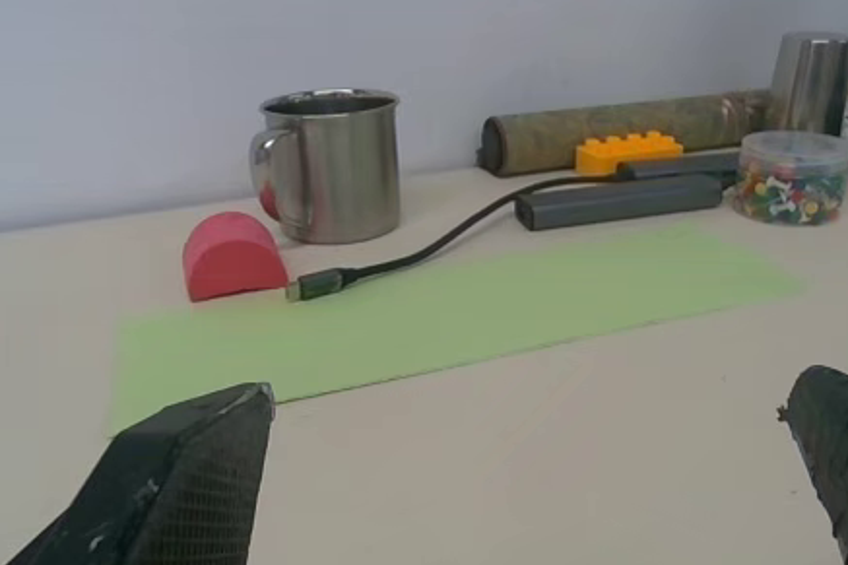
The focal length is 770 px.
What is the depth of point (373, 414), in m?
0.287
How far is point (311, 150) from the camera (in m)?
0.421
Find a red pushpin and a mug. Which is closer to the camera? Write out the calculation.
Red pushpin: at (229, 249), depth ≈ 38.5 cm
Mug: at (325, 169), depth ≈ 42.8 cm
Depths: 38.5 < 42.8
Closer to the camera: red pushpin
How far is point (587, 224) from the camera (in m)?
0.491
